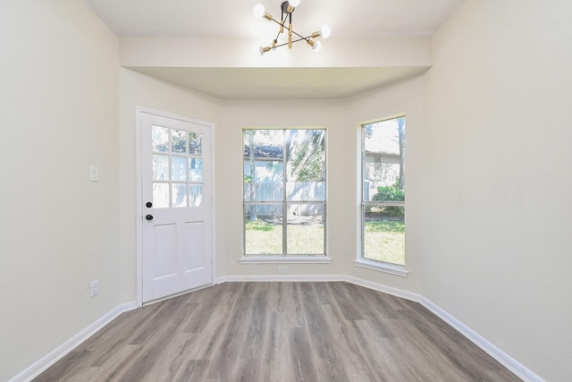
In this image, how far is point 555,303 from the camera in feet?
4.58

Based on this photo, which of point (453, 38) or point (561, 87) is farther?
point (453, 38)

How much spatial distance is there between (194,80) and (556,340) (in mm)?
3619

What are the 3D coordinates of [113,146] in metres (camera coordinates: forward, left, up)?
(2.41, 1.71, 0.44)

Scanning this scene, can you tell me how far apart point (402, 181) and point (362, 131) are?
859mm

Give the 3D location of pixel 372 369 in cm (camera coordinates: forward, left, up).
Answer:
(165, -58, -120)

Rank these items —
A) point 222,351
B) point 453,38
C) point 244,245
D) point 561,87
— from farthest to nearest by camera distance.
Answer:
point 244,245 → point 453,38 → point 222,351 → point 561,87

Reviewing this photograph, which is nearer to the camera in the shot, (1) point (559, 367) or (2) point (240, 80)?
(1) point (559, 367)

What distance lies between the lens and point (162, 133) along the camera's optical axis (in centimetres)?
278

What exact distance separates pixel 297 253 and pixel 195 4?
9.80 feet

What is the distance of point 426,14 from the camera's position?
222cm

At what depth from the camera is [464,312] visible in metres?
2.07

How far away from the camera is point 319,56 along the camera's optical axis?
2.53 metres

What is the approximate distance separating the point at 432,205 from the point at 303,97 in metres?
2.05

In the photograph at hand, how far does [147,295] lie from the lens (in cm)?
261

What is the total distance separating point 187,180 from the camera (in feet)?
9.77

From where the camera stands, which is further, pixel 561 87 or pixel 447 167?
pixel 447 167

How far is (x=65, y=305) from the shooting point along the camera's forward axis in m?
1.87

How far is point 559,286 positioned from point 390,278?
1.65 meters

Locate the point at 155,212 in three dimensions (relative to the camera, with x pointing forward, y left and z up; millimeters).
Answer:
(2703, 1446, -239)

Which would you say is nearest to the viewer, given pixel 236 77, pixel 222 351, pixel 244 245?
pixel 222 351

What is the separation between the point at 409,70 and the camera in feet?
8.47

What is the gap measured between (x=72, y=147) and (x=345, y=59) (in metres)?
2.60
